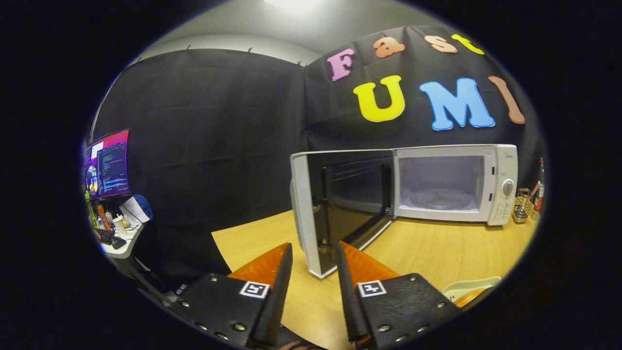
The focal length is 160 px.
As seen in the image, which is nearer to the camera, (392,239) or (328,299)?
(328,299)

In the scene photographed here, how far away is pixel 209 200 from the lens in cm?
71.0

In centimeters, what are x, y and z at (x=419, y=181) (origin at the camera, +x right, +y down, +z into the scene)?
(43.3, -0.1, 56.4)

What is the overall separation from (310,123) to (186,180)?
0.90 metres

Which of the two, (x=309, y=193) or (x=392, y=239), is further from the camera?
(x=392, y=239)

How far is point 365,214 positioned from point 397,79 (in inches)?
31.74

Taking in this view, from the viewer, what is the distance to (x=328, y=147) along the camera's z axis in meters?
1.00

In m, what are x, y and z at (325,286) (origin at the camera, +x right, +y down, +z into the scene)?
(0.018, 0.209, 0.219)

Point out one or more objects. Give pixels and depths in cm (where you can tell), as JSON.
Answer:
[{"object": "microwave", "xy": [451, 184], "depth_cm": 45.8}, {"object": "counter", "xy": [437, 253], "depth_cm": 22.9}, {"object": "food plate", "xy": [468, 288]}]

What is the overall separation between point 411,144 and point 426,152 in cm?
36.4

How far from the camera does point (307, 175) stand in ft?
0.57

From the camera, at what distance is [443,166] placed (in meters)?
0.48

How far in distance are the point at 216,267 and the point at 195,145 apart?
84.4 cm

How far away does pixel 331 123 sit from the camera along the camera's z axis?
95.5 centimetres

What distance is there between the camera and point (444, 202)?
382mm

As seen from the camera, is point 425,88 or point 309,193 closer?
point 309,193

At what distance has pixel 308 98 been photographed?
1054 mm

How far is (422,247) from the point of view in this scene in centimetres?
26.7
